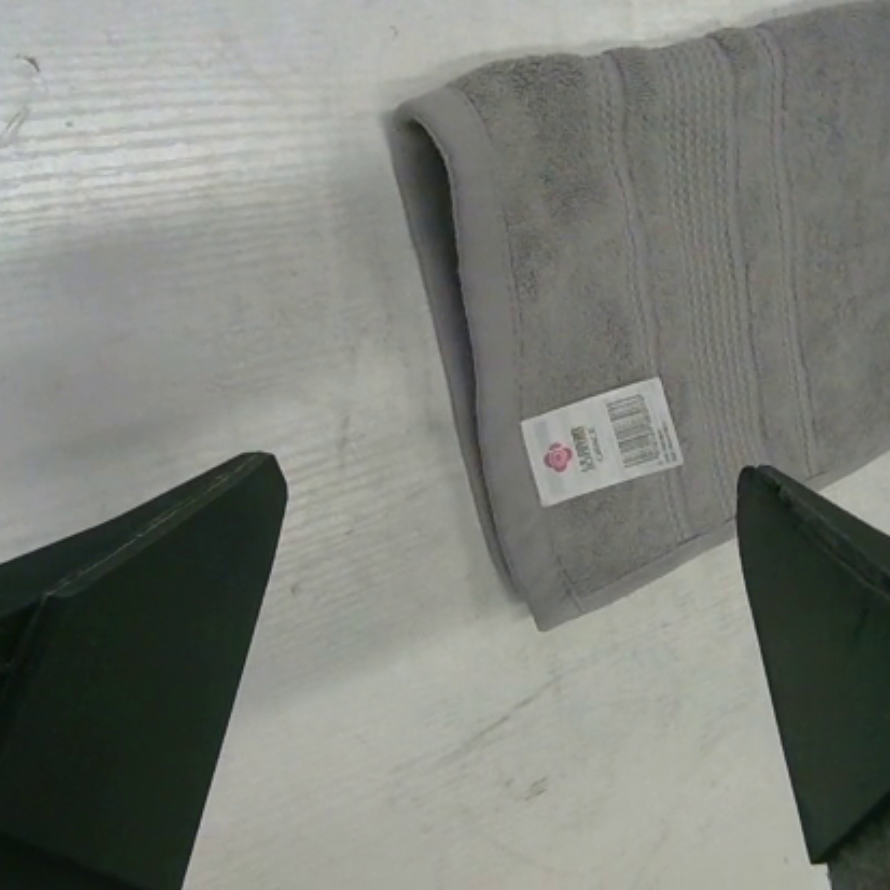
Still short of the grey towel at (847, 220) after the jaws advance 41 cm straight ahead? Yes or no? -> no
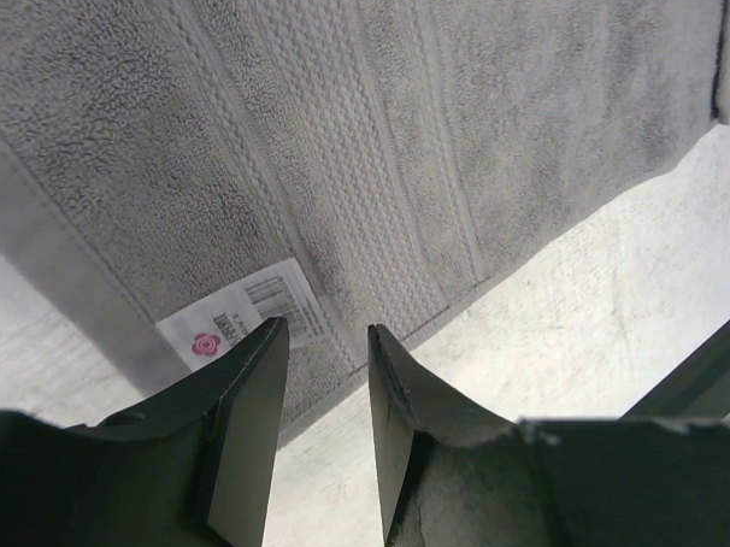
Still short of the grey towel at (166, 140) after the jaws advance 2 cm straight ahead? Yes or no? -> yes
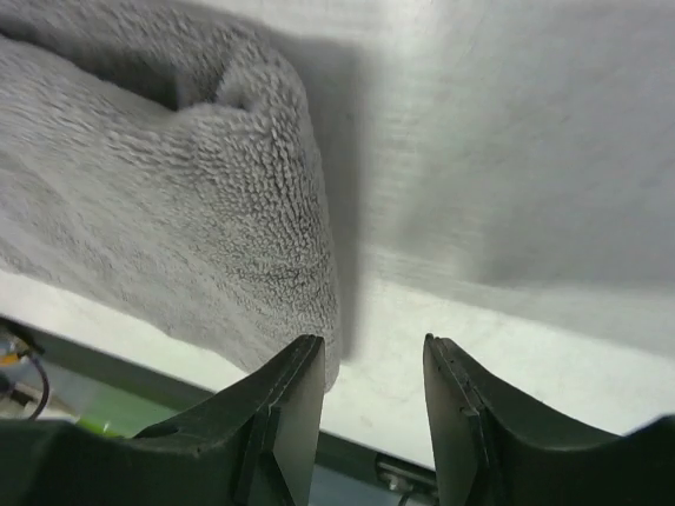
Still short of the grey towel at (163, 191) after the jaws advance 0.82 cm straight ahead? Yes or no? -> yes
